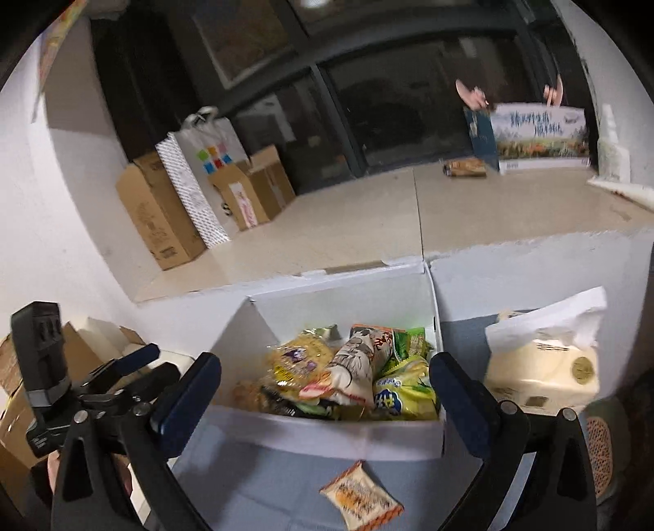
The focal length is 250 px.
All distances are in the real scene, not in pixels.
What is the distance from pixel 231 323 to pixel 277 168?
621 millimetres

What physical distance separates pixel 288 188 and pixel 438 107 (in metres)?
0.586

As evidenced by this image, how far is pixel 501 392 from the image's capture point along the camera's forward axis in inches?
7.22

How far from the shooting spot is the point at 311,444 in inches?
8.59

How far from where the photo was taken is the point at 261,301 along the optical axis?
1.339ft

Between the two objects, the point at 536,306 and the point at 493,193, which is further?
the point at 493,193

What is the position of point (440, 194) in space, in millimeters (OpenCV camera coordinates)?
(234, -174, 437)

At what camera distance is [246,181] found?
66.1 centimetres

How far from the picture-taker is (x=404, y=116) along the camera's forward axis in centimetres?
62.9

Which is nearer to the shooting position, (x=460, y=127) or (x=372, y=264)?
(x=372, y=264)

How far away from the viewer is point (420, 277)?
0.307m

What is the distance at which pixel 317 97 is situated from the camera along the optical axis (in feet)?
2.165

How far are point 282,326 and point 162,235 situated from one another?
0.590m

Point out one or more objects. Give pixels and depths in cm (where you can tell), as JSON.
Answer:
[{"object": "white-and-orange bag", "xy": [356, 368], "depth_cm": 24.5}, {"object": "tissue pack", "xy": [544, 368]}, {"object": "green-yellow bag", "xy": [405, 392], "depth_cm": 21.4}]

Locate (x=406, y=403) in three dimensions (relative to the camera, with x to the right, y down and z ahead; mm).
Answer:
(78, 112, 205)

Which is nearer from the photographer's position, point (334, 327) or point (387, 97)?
point (334, 327)

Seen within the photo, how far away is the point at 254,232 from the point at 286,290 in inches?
14.81

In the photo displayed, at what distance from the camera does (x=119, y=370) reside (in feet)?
0.595
